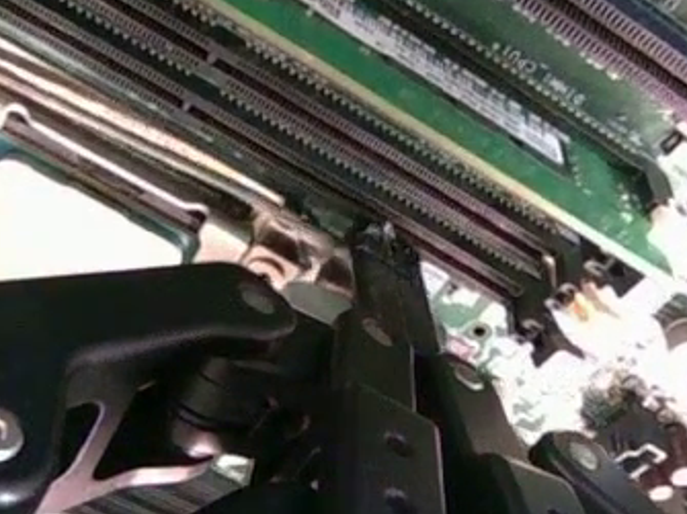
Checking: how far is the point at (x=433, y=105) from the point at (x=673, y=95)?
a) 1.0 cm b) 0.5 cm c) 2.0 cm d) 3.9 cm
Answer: d
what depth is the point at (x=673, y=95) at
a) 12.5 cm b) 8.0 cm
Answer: a
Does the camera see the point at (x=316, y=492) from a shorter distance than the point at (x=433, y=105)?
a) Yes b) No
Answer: a
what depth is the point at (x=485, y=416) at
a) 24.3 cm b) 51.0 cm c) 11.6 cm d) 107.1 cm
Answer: c
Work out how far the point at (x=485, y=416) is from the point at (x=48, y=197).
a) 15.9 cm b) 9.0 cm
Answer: b
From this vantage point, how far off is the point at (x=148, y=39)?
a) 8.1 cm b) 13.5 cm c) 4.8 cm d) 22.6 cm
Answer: b
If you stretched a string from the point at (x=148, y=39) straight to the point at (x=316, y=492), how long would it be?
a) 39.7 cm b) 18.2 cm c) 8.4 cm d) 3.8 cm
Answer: c
